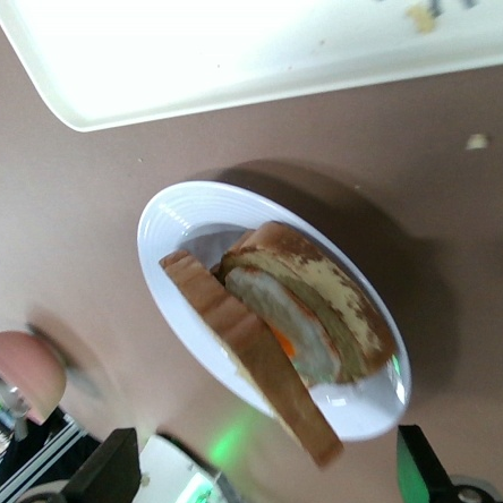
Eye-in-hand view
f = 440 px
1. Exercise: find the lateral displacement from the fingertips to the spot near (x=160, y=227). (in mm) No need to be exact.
Approximately 82 mm to the left.
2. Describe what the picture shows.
A white oval dish holding pieces of bread or a sandwich sits on a brownish surface, with a white tray above it and dark gripper parts along the bottom edge.
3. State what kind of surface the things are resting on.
A plain brownish tabletop
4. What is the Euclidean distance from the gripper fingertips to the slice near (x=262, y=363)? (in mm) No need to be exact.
Looks like 53 mm.
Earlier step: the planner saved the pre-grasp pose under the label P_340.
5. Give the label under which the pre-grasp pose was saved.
The pre-grasp pose was saved as P_340.
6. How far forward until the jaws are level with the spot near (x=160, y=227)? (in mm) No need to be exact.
147 mm from the fingertips.
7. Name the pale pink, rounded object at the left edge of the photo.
Possibly a cup or bowl
